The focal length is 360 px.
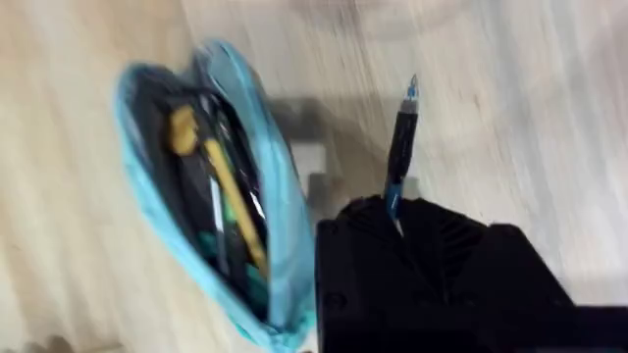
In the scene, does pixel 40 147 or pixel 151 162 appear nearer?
pixel 151 162

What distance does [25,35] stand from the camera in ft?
0.997

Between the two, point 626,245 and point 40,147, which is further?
point 40,147

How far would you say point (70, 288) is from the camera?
0.325 metres

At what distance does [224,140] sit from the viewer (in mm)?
265

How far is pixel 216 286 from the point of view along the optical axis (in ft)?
0.704

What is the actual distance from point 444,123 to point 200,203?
20.7cm

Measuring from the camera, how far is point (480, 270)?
0.436ft

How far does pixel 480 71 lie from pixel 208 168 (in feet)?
0.748

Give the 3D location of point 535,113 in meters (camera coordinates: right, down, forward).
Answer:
(0.180, -0.054, 0.287)

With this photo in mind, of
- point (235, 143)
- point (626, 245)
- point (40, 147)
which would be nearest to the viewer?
point (235, 143)

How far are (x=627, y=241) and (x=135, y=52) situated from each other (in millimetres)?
435

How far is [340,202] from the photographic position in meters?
0.303

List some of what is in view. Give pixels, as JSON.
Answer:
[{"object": "pen", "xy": [400, 147]}]

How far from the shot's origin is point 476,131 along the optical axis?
292 mm

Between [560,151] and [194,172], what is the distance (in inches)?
11.54

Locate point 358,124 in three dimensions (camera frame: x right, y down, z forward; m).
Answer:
(0.039, -0.047, 0.297)

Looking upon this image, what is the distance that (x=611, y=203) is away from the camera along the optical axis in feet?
0.950
